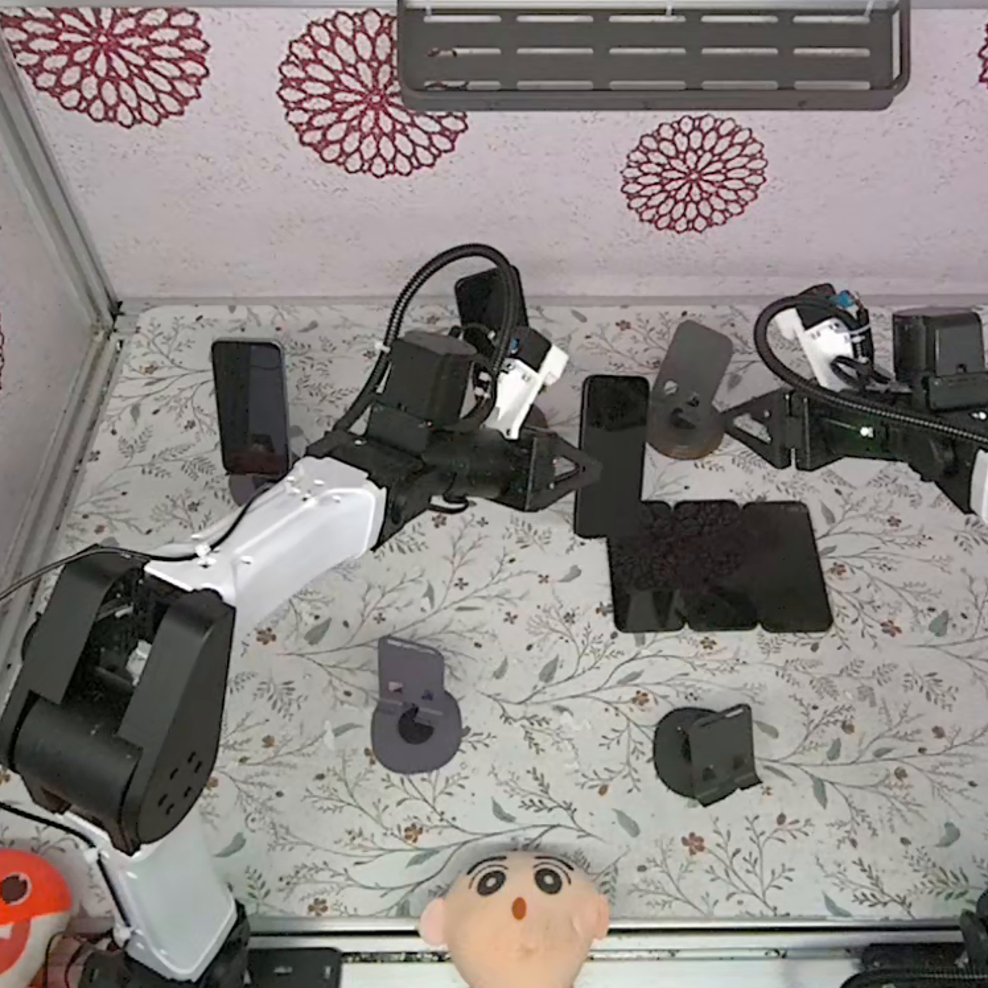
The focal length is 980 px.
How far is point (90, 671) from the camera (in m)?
0.512
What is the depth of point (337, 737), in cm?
89.1
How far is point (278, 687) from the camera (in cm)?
92.1
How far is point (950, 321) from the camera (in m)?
0.708
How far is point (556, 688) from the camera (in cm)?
92.3
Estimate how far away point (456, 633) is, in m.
0.960
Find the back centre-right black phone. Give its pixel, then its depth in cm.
(790, 587), 98.2 cm
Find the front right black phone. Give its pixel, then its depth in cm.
(789, 588), 98.1 cm
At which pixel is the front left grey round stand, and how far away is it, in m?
(418, 721), 0.847 m
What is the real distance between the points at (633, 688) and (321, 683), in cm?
29.3
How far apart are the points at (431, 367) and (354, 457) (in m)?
0.087
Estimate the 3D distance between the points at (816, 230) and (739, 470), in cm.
34.0
